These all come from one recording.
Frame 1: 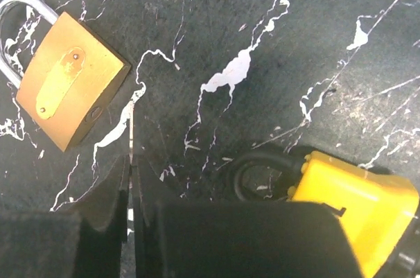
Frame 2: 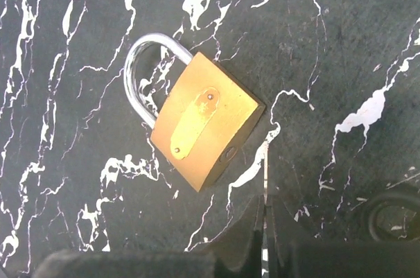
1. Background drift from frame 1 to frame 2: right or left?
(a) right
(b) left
(a)
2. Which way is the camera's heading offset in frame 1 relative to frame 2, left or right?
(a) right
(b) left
(a)
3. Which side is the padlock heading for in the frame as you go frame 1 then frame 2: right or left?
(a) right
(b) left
(a)
